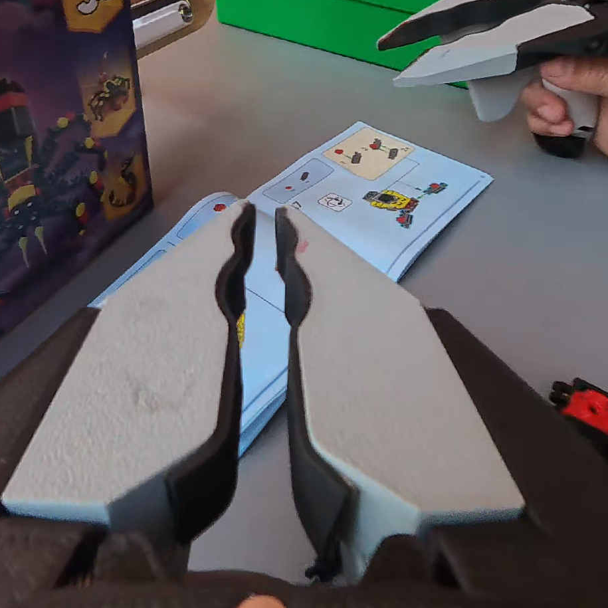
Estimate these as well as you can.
Question: Is the open instruction booklet at [375, 193] nearer than 200mm to the camera or not?
Answer: No

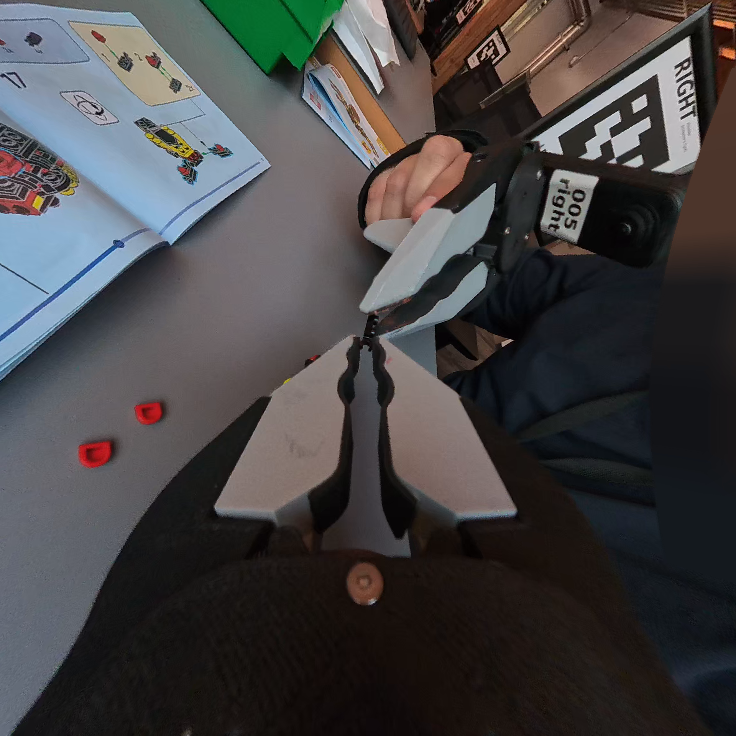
Question: Is pixel [239, 476] nearer than 100mm to the camera or not?
Answer: Yes

